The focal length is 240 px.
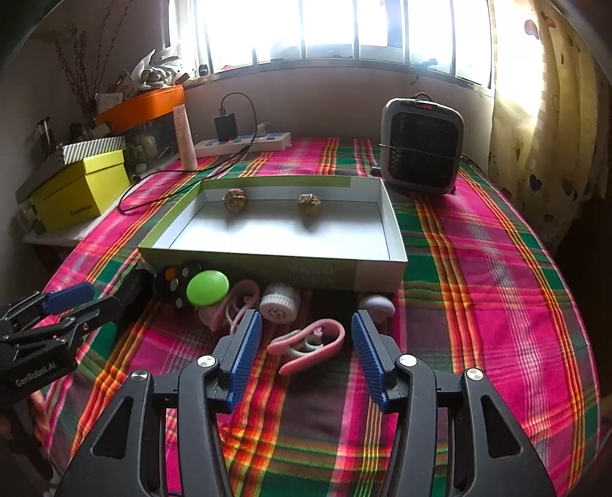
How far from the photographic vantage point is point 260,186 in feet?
0.945

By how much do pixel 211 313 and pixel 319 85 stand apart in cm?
60.0

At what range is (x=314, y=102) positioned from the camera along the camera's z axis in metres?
0.526

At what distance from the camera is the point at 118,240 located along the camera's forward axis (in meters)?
0.267

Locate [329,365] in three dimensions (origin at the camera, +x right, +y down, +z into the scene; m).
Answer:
(0.017, 0.071, 0.142)

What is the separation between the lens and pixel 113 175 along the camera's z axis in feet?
1.236

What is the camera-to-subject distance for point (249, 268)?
17.9 centimetres

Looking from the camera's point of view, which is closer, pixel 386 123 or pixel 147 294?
pixel 147 294

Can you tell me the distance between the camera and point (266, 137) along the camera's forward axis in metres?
0.485

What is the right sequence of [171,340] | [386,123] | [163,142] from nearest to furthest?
[171,340] → [386,123] → [163,142]

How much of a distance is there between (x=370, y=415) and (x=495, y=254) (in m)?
0.221

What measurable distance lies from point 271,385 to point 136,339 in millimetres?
126

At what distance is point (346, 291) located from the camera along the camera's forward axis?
0.185 m

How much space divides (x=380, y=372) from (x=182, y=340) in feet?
0.493

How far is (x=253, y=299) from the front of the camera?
0.540 feet

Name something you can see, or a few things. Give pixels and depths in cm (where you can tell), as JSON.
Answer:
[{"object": "orange tub", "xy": [142, 105], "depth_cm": 38.4}, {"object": "pale knob", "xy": [377, 304], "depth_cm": 14.9}, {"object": "white ridged wheel", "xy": [279, 304], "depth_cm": 15.1}, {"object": "power strip", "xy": [245, 143], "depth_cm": 46.8}, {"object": "grey heater", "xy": [421, 145], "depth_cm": 25.7}, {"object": "yellow box", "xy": [80, 187]}]

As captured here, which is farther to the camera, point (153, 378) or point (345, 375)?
point (345, 375)

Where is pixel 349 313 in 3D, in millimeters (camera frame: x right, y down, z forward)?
(34, 43, 171)
